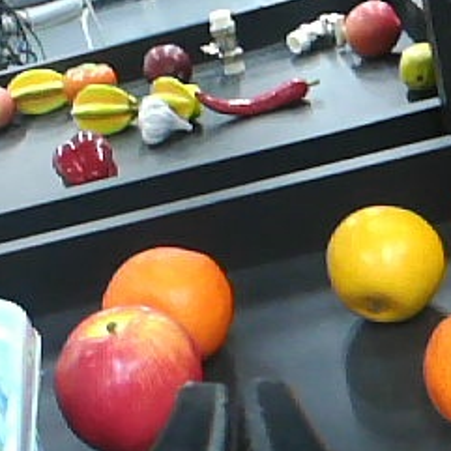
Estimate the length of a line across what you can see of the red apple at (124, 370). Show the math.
True size ~ 9.3 cm
Edge pixels: (76, 435), (166, 315)
Size in pixels = sqrt((166 - 76)**2 + (435 - 315)**2) = 150 px
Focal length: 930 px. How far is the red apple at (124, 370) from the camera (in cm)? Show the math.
Depth = focal length * true size / size in pixels = 930 * 9.3 / 150 = 57.7 cm
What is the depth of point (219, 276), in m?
0.695
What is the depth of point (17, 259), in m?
0.830
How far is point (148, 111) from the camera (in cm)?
122.3
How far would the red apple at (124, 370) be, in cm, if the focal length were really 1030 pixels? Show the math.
Depth = focal length * true size / size in pixels = 1030 * 9.3 / 150 = 63.9 cm
